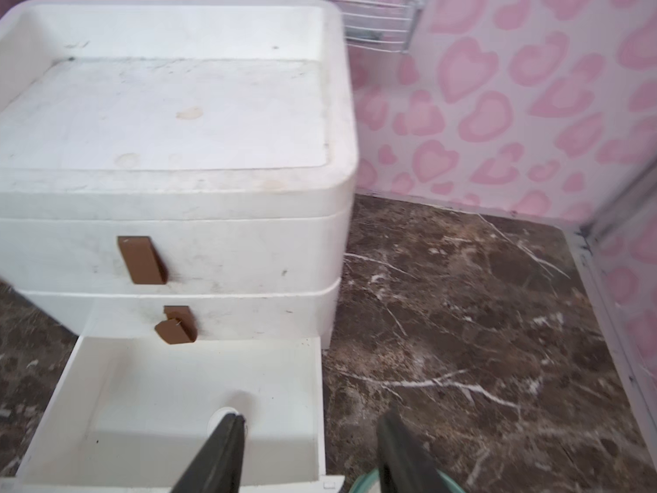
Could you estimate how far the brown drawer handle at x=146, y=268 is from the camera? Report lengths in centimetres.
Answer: Looks like 18.8 centimetres.
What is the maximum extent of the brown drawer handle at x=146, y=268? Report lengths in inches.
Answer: Estimated 1.3 inches.
